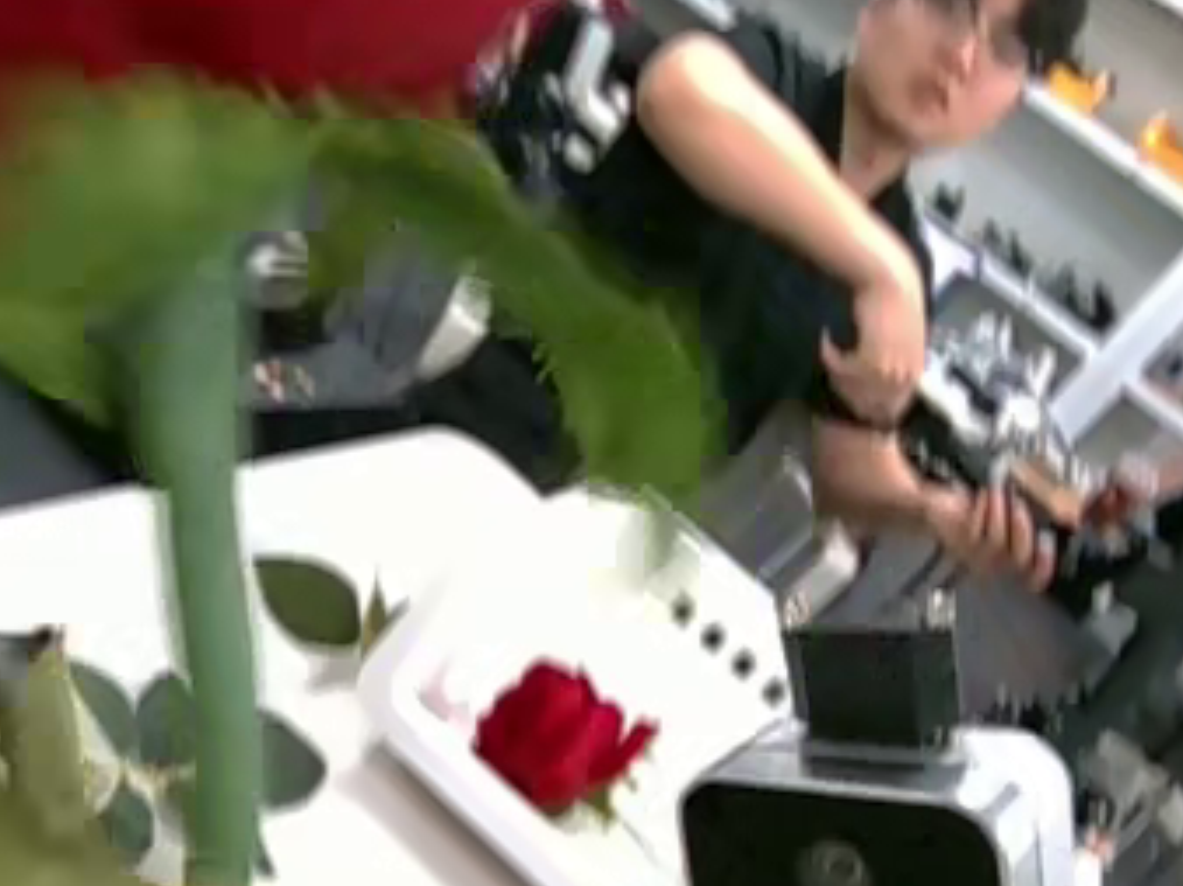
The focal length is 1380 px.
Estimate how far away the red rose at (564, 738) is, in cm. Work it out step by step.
Physical span ≈ 7.1 cm
Edge pixels: (511, 690), (615, 784)
Span in pixels = sqrt((615 - 511)^2 + (784 - 690)^2) = 140 px
Depth = focal length * physical span / span in pixels = 1380 * 7.1 / 140 = 70.0 cm
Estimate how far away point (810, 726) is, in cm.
17.3
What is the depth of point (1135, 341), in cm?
499.8
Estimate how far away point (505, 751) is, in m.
0.69
